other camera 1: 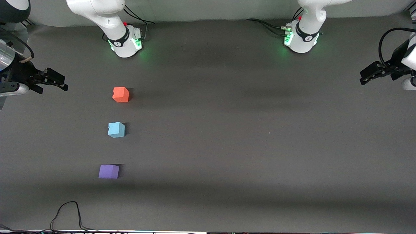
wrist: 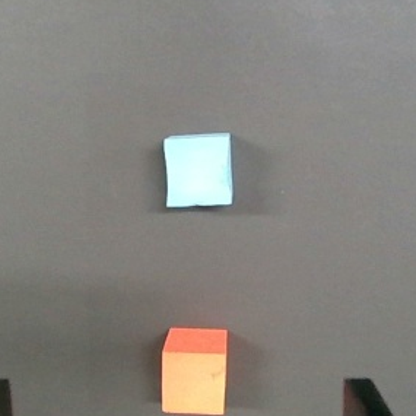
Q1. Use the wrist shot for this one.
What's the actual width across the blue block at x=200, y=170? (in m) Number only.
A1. 0.063

